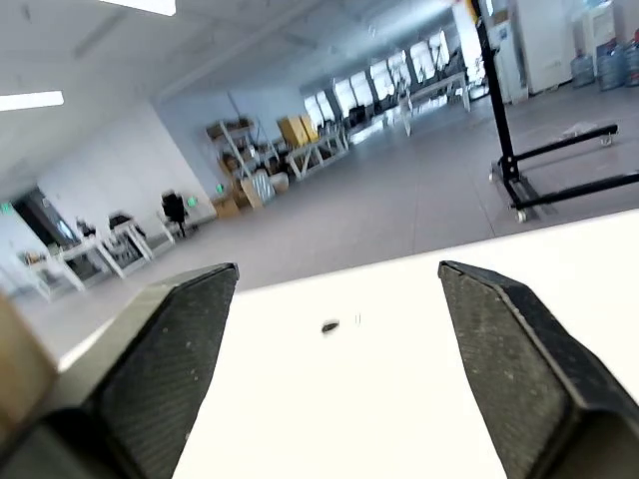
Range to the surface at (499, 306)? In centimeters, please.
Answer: 6.7 cm
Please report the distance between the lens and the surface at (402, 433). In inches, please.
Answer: 9.5 in
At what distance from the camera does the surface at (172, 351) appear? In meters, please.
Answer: 0.066 m
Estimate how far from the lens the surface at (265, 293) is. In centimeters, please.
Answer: 56.1 cm
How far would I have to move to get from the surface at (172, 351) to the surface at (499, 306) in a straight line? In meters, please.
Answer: 0.072 m
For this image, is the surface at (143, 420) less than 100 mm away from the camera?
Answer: Yes
